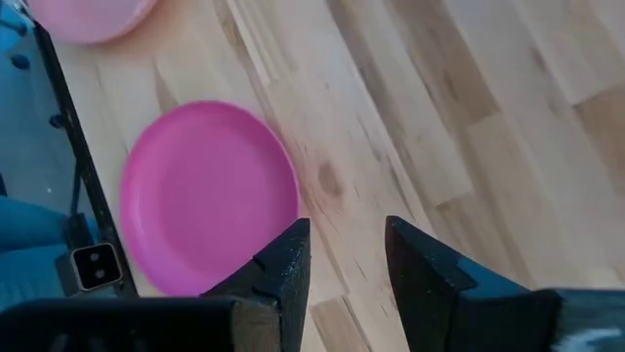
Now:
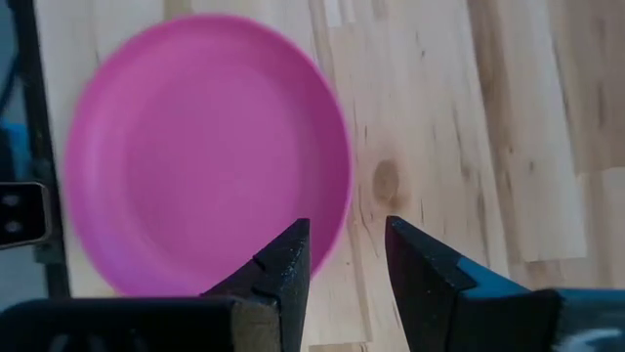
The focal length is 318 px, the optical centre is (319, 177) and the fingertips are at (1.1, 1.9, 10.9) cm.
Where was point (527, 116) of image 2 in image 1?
[407, 106]
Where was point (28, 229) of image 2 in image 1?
[109, 273]
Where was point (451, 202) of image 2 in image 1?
[374, 179]
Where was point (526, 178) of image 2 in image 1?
[418, 147]
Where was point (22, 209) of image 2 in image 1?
[102, 261]
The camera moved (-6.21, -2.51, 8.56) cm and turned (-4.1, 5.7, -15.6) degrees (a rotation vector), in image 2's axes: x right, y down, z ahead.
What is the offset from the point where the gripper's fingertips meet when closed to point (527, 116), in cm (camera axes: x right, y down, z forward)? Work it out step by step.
Same point in image 1: (407, 106)
Lens distortion: small
Corrected for the turn = (407, 106) rotated by (4.1, -5.7, 15.6) degrees = (394, 106)
Shift in x = 394 − 527 = -133 px
Pixels from centre = 394 − 319 = 75 px
Depth = (focal length × move right − pixels from centre × move ahead) ÷ shift = (318 × (-6.21) − 75 × 8.56) ÷ (-133) = (-1974.78 − 642) ÷ (-133) = -2616.78 ÷ (-133) = 19.7 cm
Right of the camera ≈ 13.1 cm
Down from the camera ≈ -3.8 cm
Offset = (right, down, depth) − fingertips = (13.1, -3.8, 19.7) − (1.1, 1.9, 10.9) = (12.0, -5.7, 8.8) cm
Between the fingers? no
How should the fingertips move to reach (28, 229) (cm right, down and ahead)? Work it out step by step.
Same point in image 1: (109, 273)
Lens distortion: small
Corrected for the turn = (109, 273) rotated by (4.1, -5.7, 15.6) degrees = (47, 188)
Shift in y = 188 − 229 = -41 px
Pixels from centre = 188 − 177 = 11 px
Depth = (focal length × move down − pixels from centre × move ahead) ÷ shift = (318 × (-2.51) − 11 × 8.56) ÷ (-41) = (-798.18 − 94.16) ÷ (-41) = -892.34 ÷ (-41) = 21.8 cm
Right of the camera ≈ -20.3 cm
Down from the camera ≈ 3.6 cm
Offset = (right, down, depth) − fingertips = (-20.3, 3.6, 21.8) − (1.1, 1.9, 10.9) = (-21.4, 1.7, 10.9) cm
Between the fingers? no
